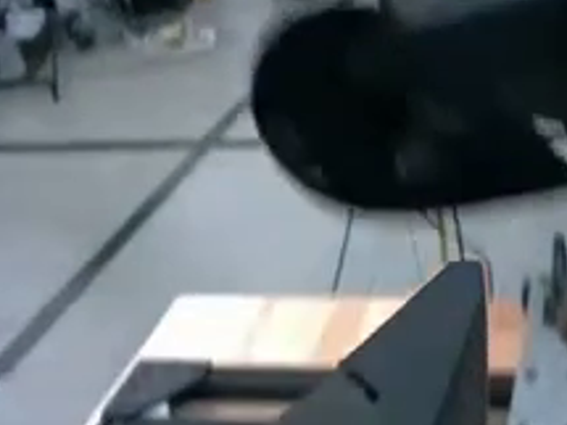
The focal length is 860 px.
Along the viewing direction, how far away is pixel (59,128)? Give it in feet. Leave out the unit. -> 12
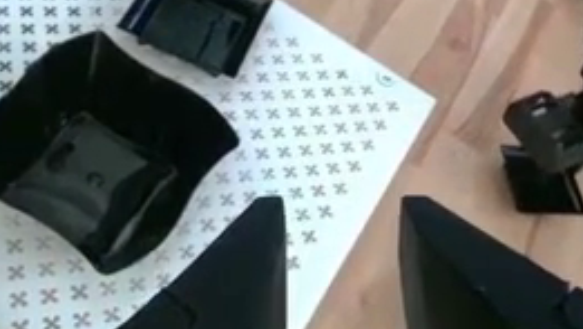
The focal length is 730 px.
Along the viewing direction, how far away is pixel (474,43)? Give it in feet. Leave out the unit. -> 2
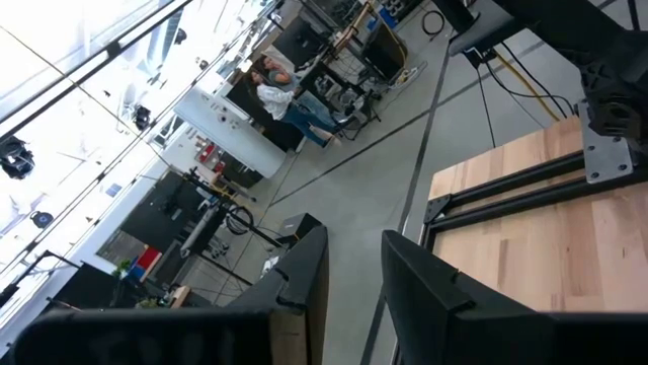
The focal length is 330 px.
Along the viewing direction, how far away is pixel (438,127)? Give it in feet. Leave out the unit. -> 9
